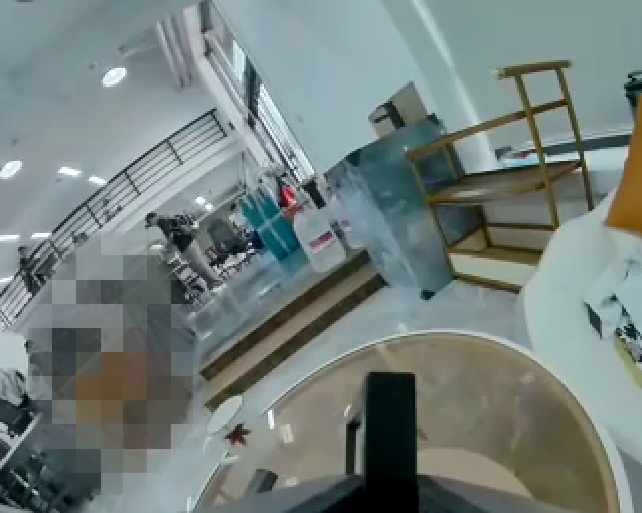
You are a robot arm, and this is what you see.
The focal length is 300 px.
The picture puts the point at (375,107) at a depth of 195.2 cm.
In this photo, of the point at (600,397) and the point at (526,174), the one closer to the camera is the point at (600,397).
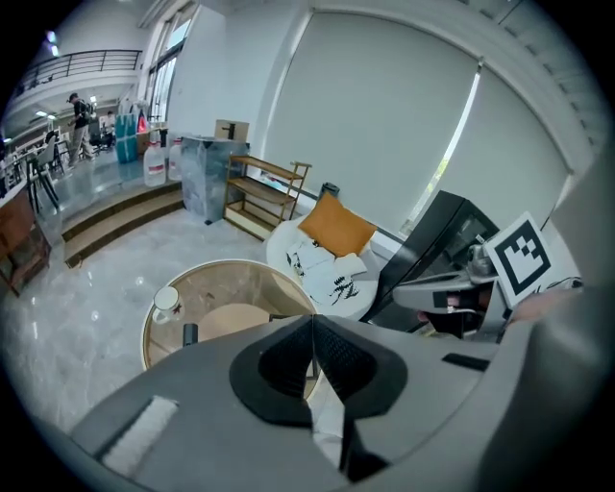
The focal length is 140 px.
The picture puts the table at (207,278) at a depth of 52.8 cm.
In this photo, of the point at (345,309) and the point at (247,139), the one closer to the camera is the point at (345,309).
